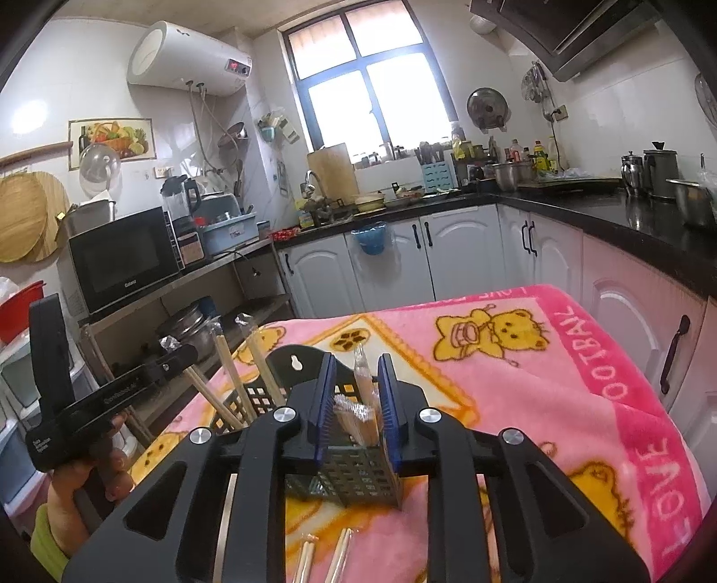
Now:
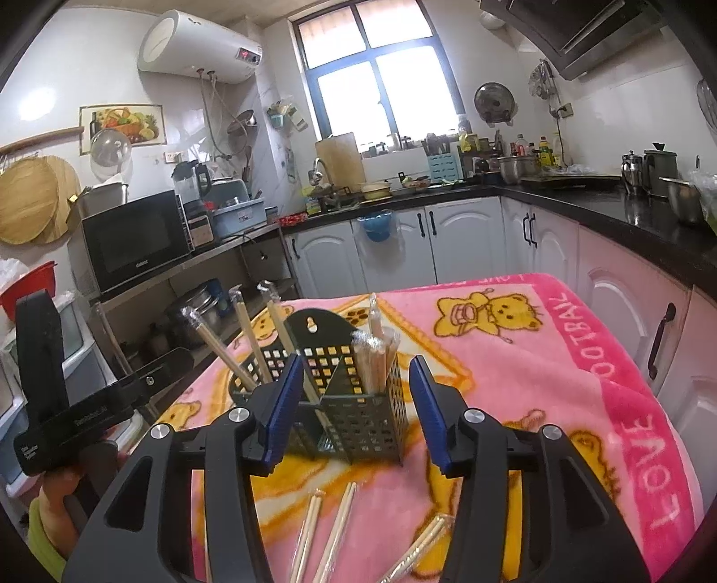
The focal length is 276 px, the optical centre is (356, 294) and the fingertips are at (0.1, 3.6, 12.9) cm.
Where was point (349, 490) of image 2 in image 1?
[344, 536]
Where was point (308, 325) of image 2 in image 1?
[292, 363]
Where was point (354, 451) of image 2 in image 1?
[348, 495]
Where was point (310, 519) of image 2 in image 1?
[303, 565]
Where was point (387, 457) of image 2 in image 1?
[384, 501]
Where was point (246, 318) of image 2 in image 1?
[226, 352]
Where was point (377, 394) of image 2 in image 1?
[370, 447]
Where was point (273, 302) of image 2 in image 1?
[254, 336]
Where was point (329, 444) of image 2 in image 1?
[320, 488]
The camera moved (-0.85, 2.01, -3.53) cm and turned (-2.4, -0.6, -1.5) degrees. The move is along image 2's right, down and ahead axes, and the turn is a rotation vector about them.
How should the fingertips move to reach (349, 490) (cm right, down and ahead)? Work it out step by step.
Same point in image 1: (344, 536)
Lens distortion: too large to triangulate
Estimated depth: about 22.8 cm
Right of the camera: about -0.7 cm
Down from the camera: about 19.9 cm
From the fingertips = (right, down, depth) - fingertips = (-0.7, 19.9, 22.8) - (0.1, 3.6, 12.9) = (-0.8, 16.3, 9.9) cm
Between the fingers? no
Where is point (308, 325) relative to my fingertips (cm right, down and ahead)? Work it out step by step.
Same point in image 1: (292, 363)
Lens distortion: too large to triangulate
Estimated depth: about 29.7 cm
Right of the camera = (x - centre x) * depth / focal length = (308 - 356) * 29.7 / 276 = -5.2 cm
Down from the camera = (y - centre y) * depth / focal length = (325 - 294) * 29.7 / 276 = 3.3 cm
From the fingertips = (right, down, depth) - fingertips = (-5.2, 3.3, 29.7) - (0.1, 3.6, 12.9) = (-5.3, -0.3, 16.8) cm
Between the fingers? no
